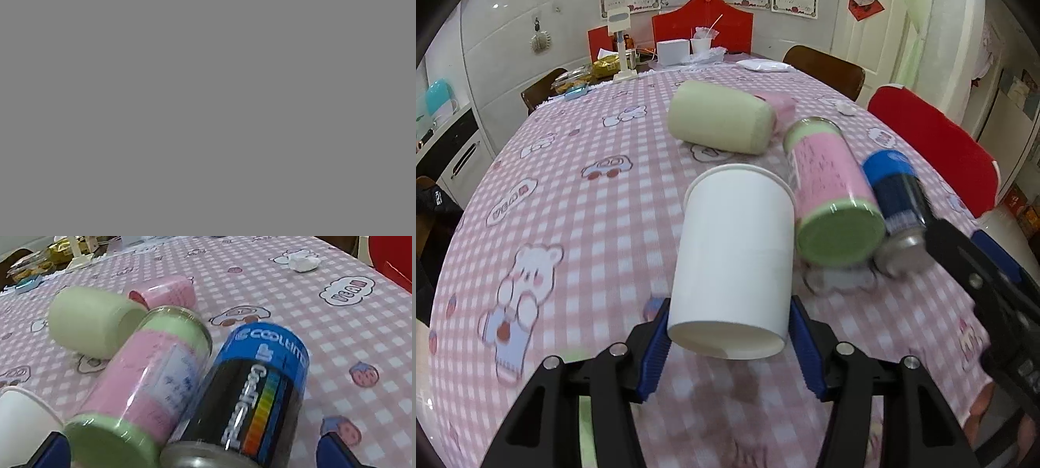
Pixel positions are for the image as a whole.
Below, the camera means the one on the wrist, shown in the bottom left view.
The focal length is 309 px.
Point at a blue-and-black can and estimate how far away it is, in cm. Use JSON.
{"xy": [243, 417], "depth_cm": 14.2}
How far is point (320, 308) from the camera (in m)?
0.331
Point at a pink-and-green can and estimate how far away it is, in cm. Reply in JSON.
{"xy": [138, 397], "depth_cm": 17.8}
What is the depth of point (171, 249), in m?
0.683
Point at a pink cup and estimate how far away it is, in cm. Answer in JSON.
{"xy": [166, 293], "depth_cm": 33.1}
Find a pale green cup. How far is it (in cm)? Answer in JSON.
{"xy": [89, 320], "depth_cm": 29.1}
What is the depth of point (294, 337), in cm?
20.0
